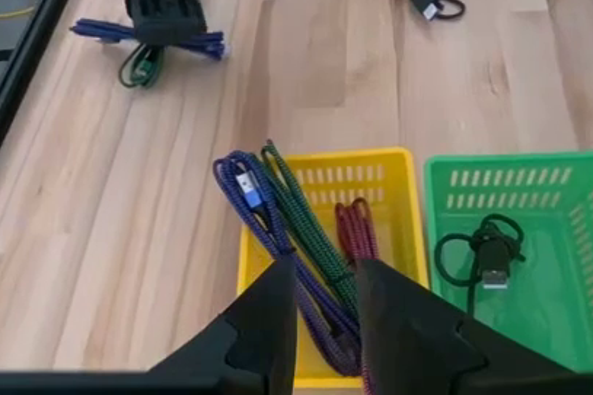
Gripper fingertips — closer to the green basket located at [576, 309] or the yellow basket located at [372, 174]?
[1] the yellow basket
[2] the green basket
[1] the yellow basket

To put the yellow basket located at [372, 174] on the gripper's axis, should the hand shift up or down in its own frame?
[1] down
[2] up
[1] down

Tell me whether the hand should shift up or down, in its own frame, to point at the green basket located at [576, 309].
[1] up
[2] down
[2] down

